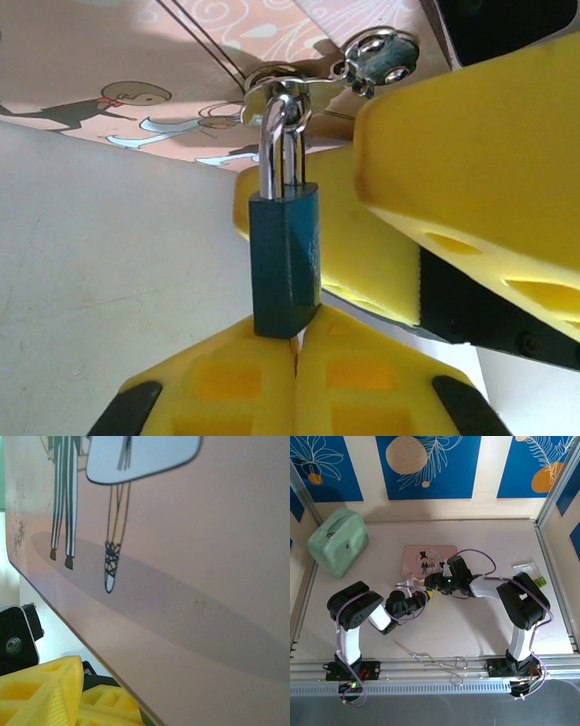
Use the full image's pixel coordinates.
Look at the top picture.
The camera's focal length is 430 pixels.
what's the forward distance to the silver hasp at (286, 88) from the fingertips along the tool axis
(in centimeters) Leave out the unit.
0.8

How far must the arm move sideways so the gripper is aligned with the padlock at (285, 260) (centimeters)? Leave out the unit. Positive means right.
-0.2

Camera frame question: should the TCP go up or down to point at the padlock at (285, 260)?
up

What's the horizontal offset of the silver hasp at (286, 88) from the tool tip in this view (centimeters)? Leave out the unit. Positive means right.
-0.2

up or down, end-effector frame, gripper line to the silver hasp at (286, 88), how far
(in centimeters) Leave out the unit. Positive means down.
-5.1

